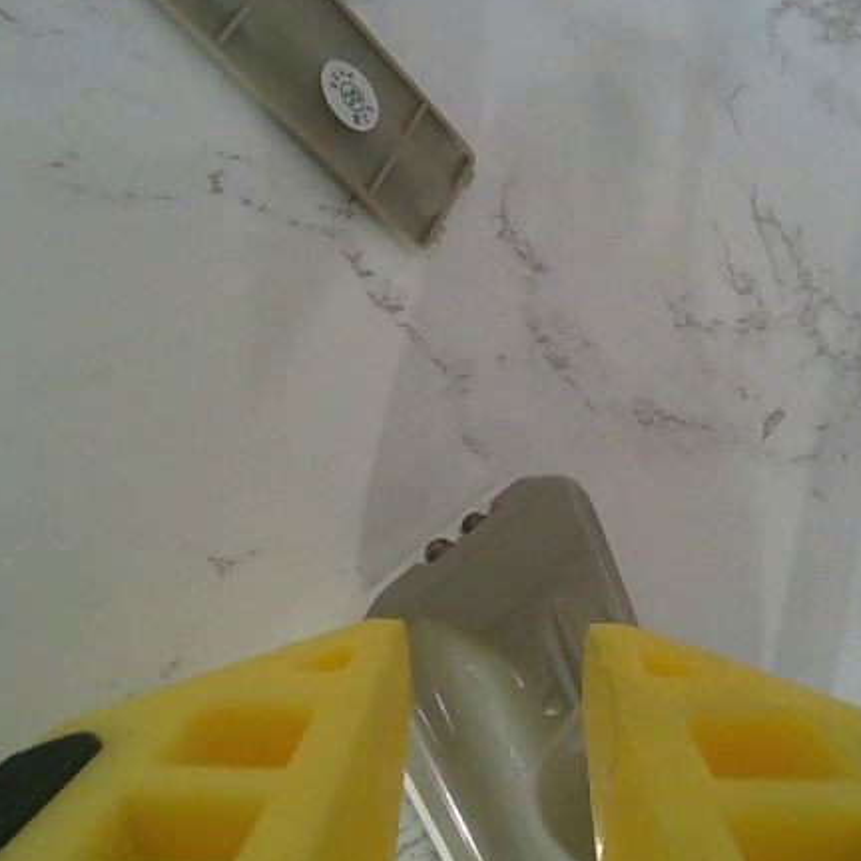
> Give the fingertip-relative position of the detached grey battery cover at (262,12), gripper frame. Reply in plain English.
Measured from the fingertips in the gripper frame, the detached grey battery cover at (262,12) lies 35 millimeters to the left, 69 millimeters up and 56 millimeters forward.
